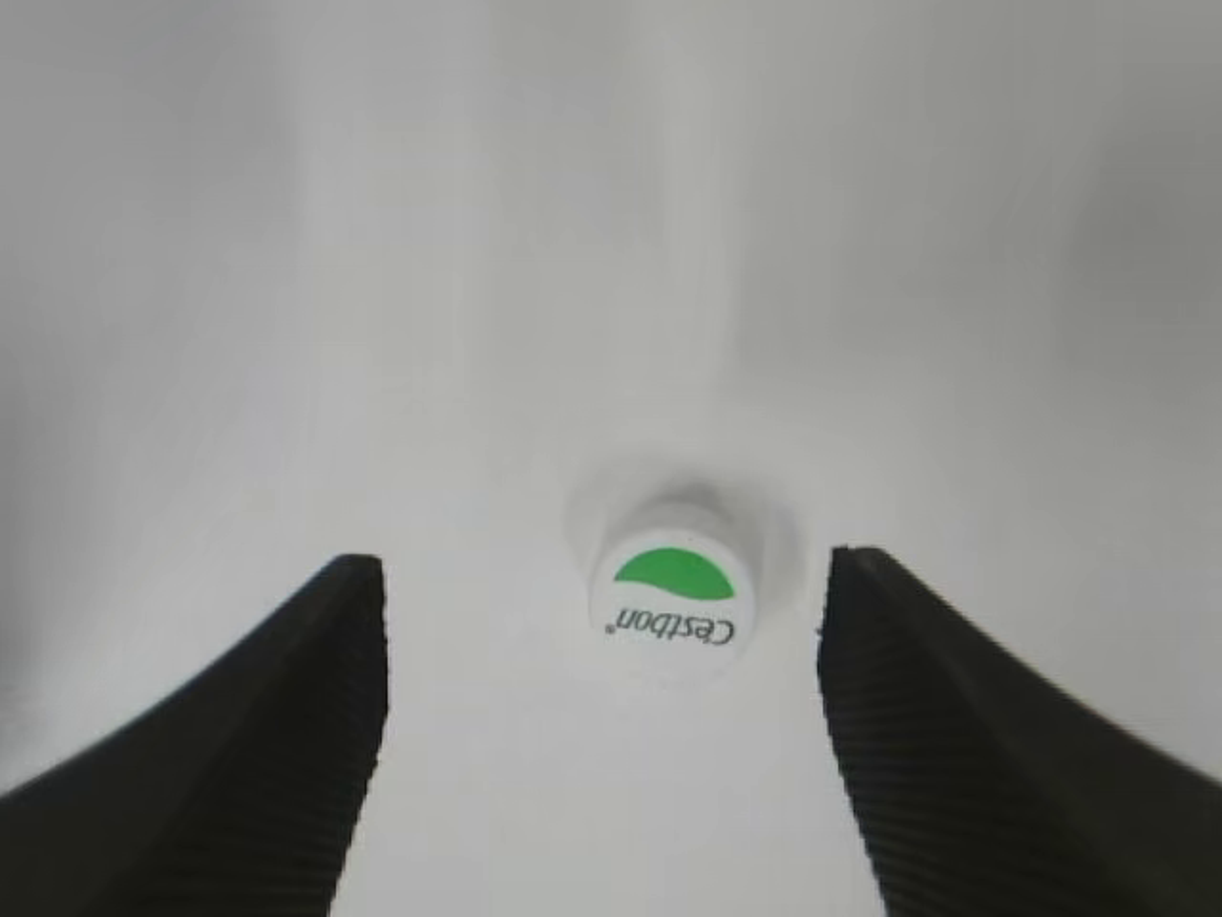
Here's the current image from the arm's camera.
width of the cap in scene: 2.9 cm
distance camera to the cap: 16.4 cm
